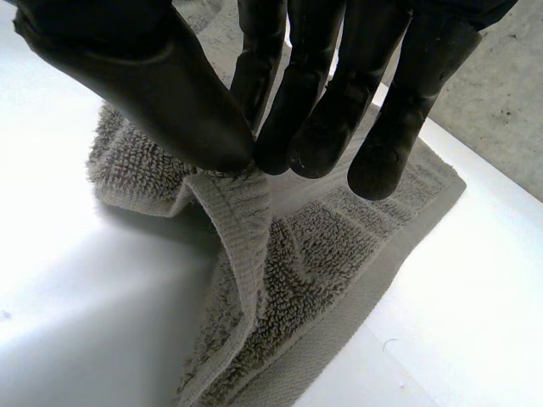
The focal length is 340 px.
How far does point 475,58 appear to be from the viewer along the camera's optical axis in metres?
0.557

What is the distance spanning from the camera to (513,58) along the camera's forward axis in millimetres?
525

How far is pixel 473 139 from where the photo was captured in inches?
23.00

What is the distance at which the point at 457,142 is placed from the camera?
576 mm

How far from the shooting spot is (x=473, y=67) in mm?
563

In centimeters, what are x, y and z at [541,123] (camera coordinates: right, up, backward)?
(42.9, 12.2, -52.0)

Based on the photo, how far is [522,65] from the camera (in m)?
0.520

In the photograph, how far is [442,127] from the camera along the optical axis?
2.001 feet

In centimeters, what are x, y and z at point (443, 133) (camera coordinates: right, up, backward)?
(30.6, 11.8, -58.2)

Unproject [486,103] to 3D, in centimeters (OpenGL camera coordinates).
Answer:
(37.0, 16.6, -56.1)

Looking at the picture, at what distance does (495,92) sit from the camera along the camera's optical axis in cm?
54.9

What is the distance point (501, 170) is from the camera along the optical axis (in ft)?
1.862
